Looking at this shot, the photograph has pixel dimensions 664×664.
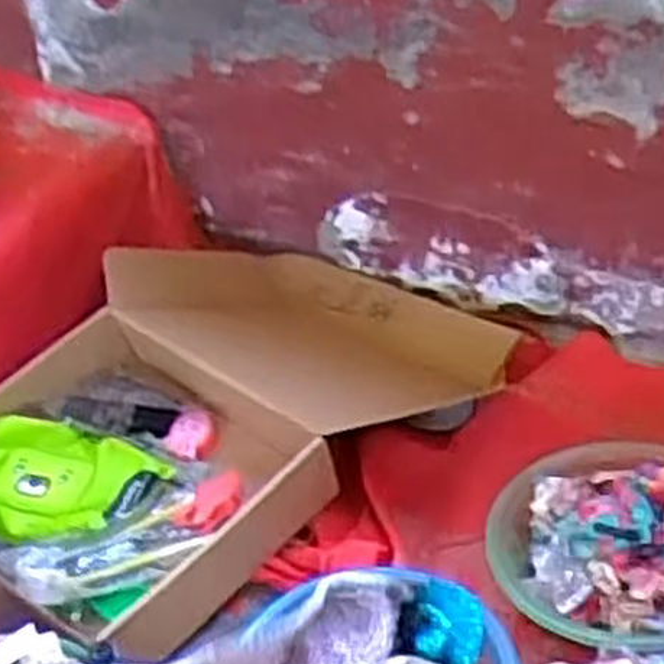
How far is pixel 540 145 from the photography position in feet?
3.931

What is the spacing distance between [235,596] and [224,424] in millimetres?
191

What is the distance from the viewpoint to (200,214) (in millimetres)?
1498

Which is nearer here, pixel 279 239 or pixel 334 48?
pixel 334 48

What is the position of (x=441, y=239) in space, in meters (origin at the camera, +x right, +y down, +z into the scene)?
(0.130, -0.109, 1.332)

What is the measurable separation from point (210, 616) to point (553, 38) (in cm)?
64.3

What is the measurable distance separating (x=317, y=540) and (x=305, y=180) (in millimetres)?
531

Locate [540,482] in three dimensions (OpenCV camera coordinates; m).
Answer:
(0.191, 0.138, 1.020)

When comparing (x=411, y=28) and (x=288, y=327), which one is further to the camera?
(x=288, y=327)

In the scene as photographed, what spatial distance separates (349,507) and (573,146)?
1.463 feet

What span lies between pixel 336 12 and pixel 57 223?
1.250ft

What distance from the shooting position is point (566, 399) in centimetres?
116.6

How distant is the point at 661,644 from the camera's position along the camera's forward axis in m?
0.859

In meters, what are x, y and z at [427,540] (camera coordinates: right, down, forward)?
(0.090, 0.196, 1.054)

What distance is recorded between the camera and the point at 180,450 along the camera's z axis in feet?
3.709

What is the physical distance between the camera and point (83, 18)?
1432mm

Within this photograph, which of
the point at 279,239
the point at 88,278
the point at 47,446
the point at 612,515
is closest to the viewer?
the point at 612,515

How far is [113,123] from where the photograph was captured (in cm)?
147.7

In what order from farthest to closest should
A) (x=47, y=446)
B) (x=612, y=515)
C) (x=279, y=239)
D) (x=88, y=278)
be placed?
(x=279, y=239) > (x=88, y=278) > (x=47, y=446) > (x=612, y=515)

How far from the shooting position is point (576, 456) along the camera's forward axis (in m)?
1.038

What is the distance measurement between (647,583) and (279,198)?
73.1cm

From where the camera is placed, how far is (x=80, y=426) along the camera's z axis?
3.806ft

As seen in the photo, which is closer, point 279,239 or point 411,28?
point 411,28
